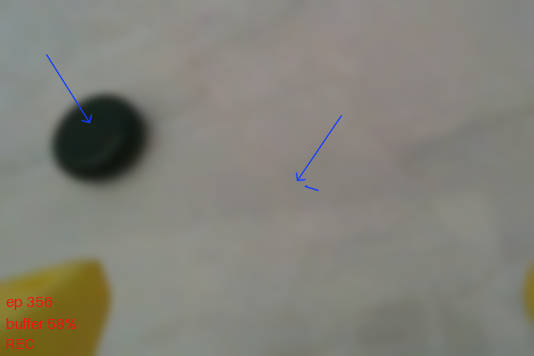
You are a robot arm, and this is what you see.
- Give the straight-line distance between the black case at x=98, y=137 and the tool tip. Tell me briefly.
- Close to 17.0 centimeters.
